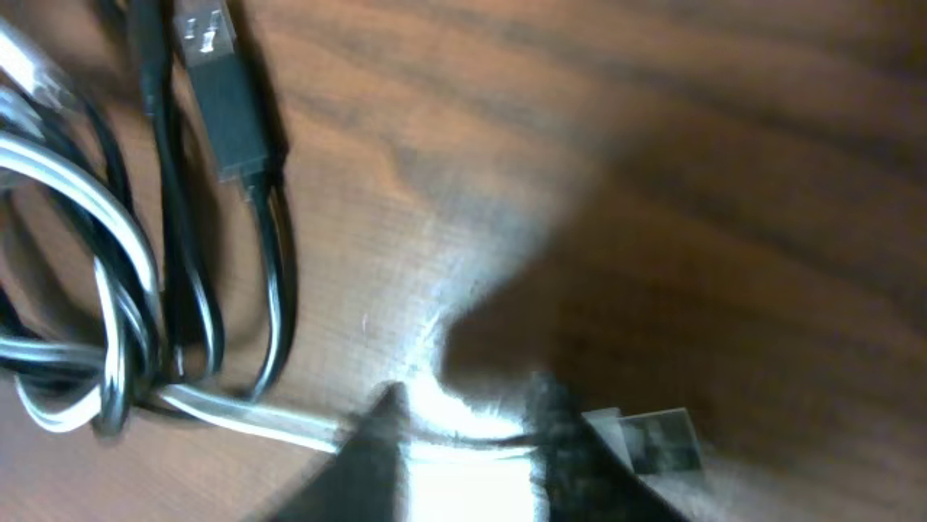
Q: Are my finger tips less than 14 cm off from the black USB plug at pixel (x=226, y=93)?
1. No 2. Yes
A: 2
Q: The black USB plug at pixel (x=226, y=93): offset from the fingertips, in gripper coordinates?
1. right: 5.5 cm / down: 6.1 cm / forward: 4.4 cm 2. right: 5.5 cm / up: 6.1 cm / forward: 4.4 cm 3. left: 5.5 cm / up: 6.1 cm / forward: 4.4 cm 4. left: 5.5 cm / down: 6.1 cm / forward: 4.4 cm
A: 3
